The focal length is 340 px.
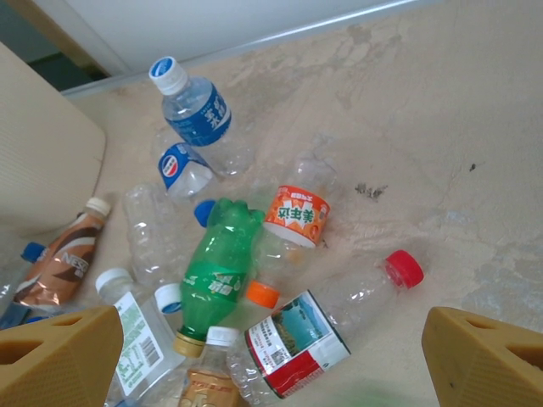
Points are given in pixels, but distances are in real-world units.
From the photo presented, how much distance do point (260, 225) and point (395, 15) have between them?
1.134ft

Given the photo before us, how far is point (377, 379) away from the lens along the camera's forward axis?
0.281 meters

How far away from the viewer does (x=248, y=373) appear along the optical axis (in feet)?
0.839

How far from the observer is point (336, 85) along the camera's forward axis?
438 mm

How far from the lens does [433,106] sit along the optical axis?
36.9 centimetres

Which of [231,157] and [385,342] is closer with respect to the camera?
[385,342]

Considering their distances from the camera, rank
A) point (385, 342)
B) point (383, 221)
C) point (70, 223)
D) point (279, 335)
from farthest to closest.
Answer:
point (70, 223), point (383, 221), point (385, 342), point (279, 335)

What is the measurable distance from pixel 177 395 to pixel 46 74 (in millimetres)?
3274

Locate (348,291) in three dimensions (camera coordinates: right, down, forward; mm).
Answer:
(65, 74, 276)

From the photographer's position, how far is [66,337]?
0.072m

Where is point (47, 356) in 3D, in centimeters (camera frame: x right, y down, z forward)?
(-4.4, 3.1, 6.5)

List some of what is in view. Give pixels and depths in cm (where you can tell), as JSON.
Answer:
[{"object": "green bottle", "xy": [216, 271], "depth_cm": 32.3}, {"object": "Pepsi label", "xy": [181, 166], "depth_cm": 41.3}, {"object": "red-capped clear bottle", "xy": [339, 318]}]

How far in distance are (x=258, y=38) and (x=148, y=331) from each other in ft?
1.558

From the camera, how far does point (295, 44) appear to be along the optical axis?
1.656ft

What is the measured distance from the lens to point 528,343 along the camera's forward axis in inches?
2.76

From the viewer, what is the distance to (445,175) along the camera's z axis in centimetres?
33.1

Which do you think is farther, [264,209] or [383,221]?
[264,209]

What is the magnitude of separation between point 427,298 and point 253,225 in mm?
175
